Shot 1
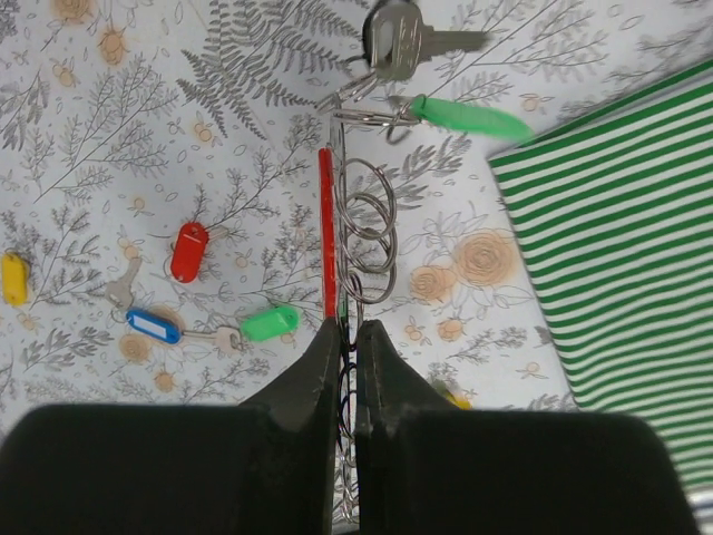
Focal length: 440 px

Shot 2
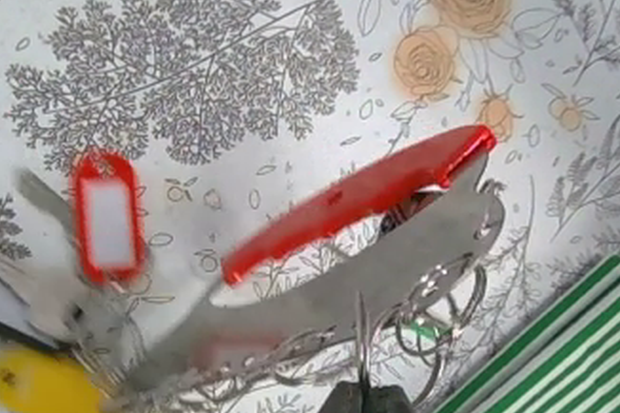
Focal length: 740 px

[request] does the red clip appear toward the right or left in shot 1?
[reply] Left.
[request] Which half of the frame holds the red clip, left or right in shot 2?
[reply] Left.
